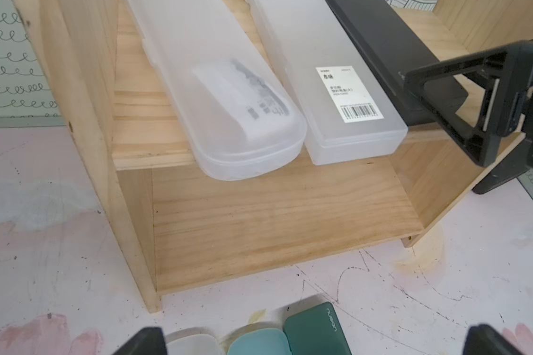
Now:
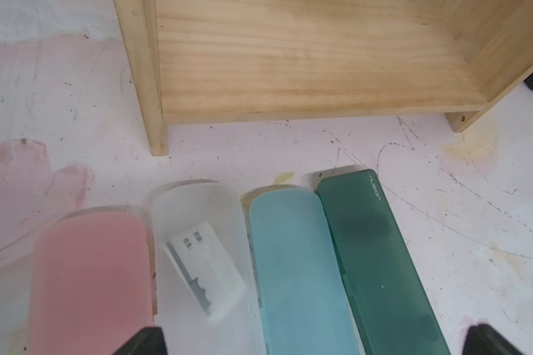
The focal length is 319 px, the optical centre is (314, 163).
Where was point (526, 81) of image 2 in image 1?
[469, 186]
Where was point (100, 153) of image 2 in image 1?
[108, 317]
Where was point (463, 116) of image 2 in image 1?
[409, 237]
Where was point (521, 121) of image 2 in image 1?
[466, 226]
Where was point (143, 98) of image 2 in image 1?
[142, 288]
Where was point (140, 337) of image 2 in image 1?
on the gripper
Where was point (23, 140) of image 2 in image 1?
[49, 315]
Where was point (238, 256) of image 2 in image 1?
out of view
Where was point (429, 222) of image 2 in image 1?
[383, 340]
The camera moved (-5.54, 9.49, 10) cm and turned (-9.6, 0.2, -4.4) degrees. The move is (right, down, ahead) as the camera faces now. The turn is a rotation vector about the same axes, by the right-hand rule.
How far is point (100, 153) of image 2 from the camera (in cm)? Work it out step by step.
In image 1: (108, 317)
Lens distortion: small, but non-square pixels can throw off triangulation
Depth ≈ 29.6 cm
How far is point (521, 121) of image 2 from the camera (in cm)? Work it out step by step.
In image 1: (466, 226)
Lens distortion: small
Corrected for the turn = (466, 226) rotated by (9.6, -0.2, 4.4) degrees = (458, 183)
Parallax in x = 458 - 521 = -63 px
Pixels from centre = 458 - 314 = 144 px
Depth = (focal length · move right - pixels from centre · move ahead) / parallax = (319 · (-5.54) - 144 · 10) / (-63) = (-1767.26 - 1440) / (-63) = -3207.26 / (-63) = 50.9 cm
